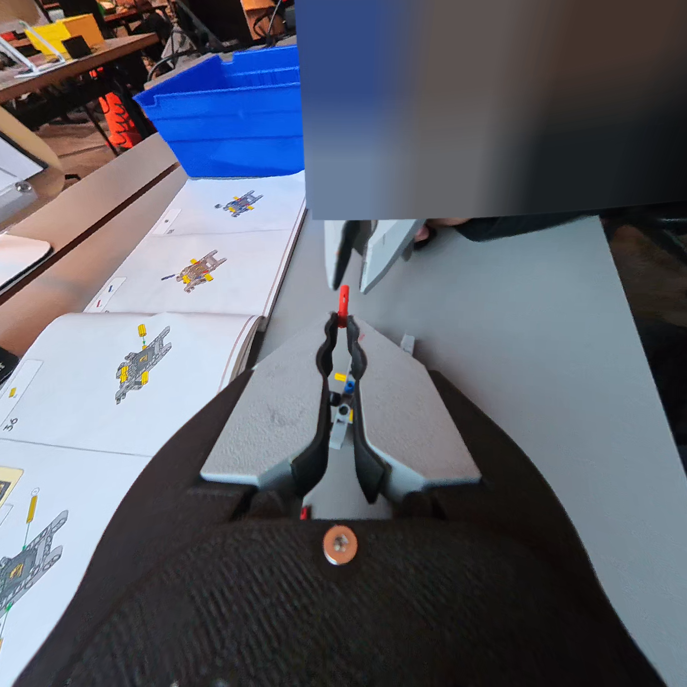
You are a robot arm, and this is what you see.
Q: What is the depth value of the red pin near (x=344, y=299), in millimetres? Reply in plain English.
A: The distance from the camera to the red pin near (x=344, y=299) is 152mm.
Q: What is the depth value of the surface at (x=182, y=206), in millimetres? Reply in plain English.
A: The distance from the camera to the surface at (x=182, y=206) is 385mm.
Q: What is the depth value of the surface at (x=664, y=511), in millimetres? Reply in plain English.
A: The distance from the camera to the surface at (x=664, y=511) is 141mm.
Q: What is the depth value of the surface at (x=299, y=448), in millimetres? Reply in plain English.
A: The distance from the camera to the surface at (x=299, y=448) is 70mm.
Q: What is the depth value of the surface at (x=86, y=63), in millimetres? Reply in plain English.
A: The distance from the camera to the surface at (x=86, y=63) is 1283mm.
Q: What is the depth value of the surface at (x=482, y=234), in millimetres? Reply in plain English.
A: The distance from the camera to the surface at (x=482, y=234) is 269mm.
